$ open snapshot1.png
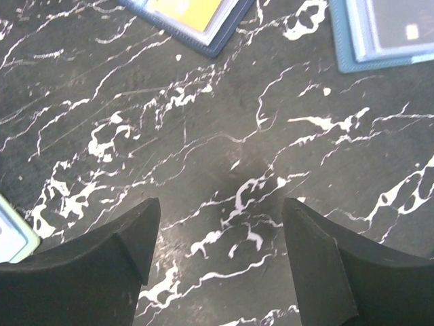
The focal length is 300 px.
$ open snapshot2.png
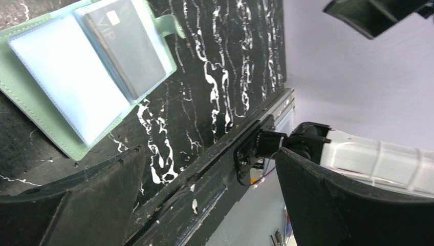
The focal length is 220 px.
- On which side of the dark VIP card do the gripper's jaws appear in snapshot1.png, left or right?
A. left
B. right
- A
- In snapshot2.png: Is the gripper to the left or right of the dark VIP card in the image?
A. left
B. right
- B
